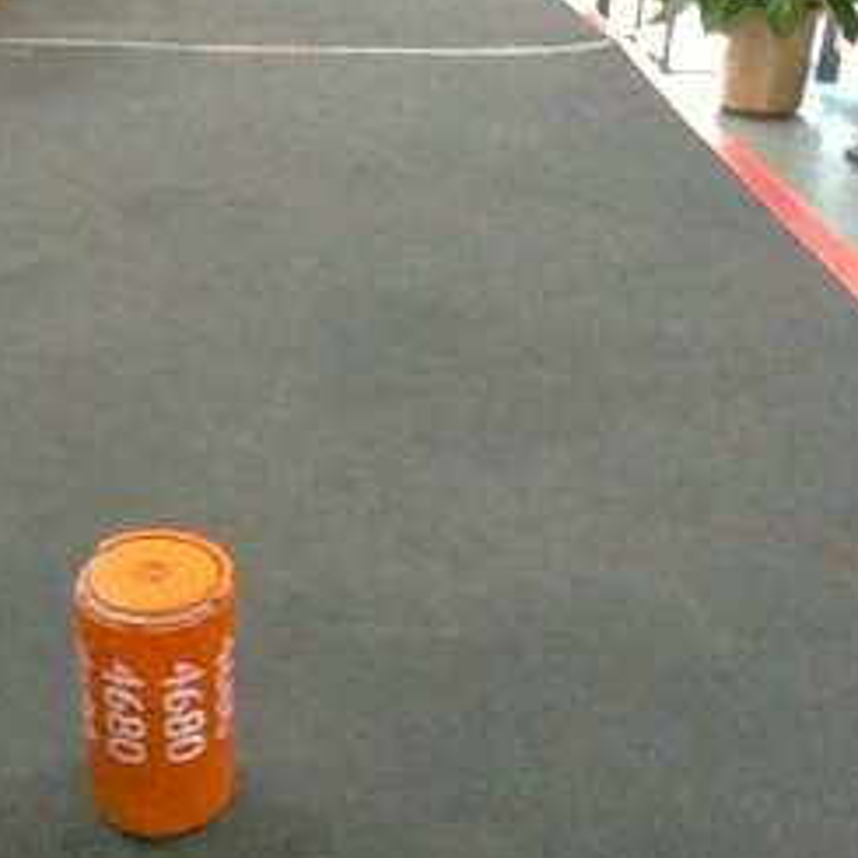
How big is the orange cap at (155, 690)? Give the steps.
Physical span ≈ 9.0 cm
Edge pixels: (155, 530), (155, 838)
Span in the image = 838 - 530 = 308 px
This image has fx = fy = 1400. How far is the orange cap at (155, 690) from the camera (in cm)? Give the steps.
Distance from the camera = focal length × physical span / span in the image = 1400 × 9.0 / 308 = 40.9 cm
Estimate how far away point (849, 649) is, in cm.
50.1
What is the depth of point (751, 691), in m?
0.476
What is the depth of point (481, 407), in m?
0.684
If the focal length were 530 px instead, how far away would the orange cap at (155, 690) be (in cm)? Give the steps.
Distance from the camera = focal length × physical span / span in the image = 530 × 9.0 / 308 = 15.5 cm
